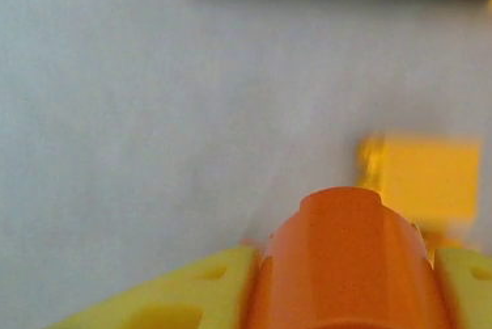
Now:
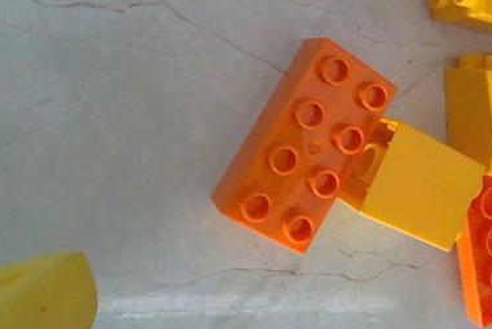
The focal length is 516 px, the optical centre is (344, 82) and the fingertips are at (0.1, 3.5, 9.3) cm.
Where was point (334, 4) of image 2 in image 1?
[263, 208]
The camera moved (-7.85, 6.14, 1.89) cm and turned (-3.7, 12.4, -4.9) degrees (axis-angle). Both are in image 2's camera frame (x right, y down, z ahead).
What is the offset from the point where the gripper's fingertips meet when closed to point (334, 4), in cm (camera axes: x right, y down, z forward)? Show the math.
Match in image 1: (263, 208)
Lens distortion: small
Without the rotation = (263, 208) rotated by (3.7, -12.4, 4.9) degrees = (135, 167)
Disparity in x = 135 − 334 = -199 px
Pixels from centre = 135 − 344 = -209 px
Depth = (focal length × move right − pixels from centre × move ahead) ÷ disparity = (516 × (-7.85) − (-209) × 1.89) ÷ (-199) = (-4050.6 − (-395.01)) ÷ (-199) = -3655.59 ÷ (-199) = 18.4 cm
Right of the camera = (x − centre x) × depth ÷ focal length = (334 − 344) × 18.4 ÷ 516 = -0.4 cm
Down from the camera = (y − centre y) × depth ÷ focal length = (4 − 82) × 18.4 ÷ 516 = -2.8 cm
From the fingertips = (right, down, depth) − fingertips = (-0.4, -2.8, 18.4) − (0.1, 3.5, 9.3) = (-0.5, -6.3, 9.1) cm
Between the fingers? no
